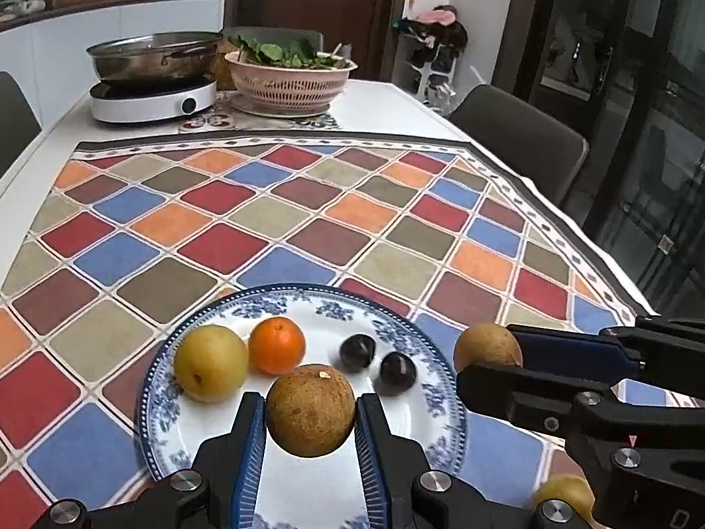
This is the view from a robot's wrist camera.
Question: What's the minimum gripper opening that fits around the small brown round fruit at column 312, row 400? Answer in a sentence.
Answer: My estimate is 2.5 cm.

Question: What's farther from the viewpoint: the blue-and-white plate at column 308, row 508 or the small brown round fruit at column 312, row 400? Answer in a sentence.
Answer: It's the blue-and-white plate.

